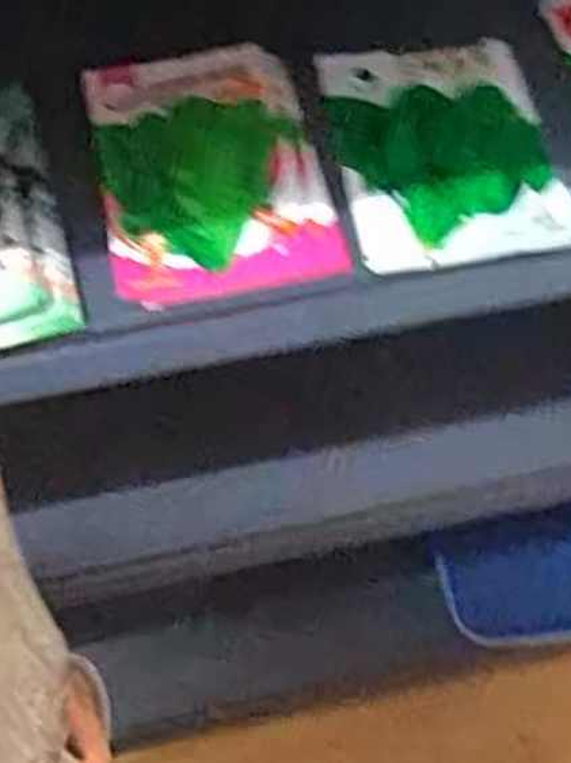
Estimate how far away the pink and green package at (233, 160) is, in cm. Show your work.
Edge pixels: (194, 53), (237, 294)
Physical size ≈ 15.4 cm
Size in the image = √((237 - 194)² + (294 - 53)²) = 245 px
Focal length ≈ 1000 px
Depth = focal length · physical size / size in the image = 1000 · 15.4 / 245 = 62.9 cm
